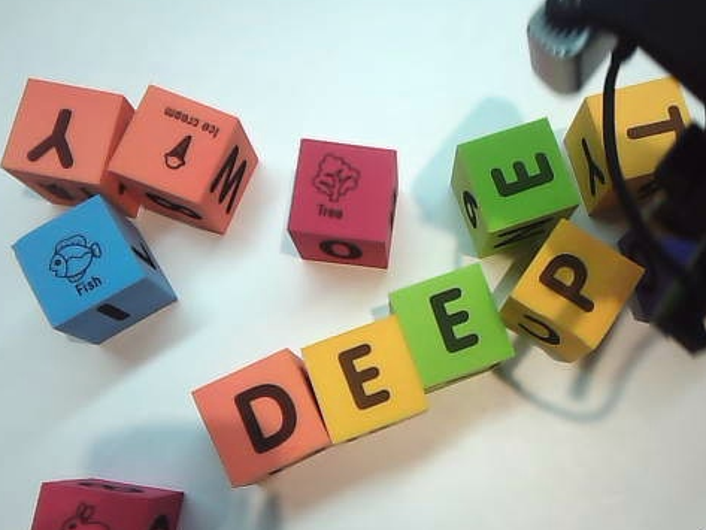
What width must the gripper clear to close on the lime green block at 451,324? Use inches. -> 1.9 inches
check: width of the yellow cube at 578,282 < 3.3 inches? Return a boolean. -> true
I need the actual distance from the lime green block at 451,324 to the yellow cube at 578,282, not the on-screen one. Use inches. -> 2.6 inches
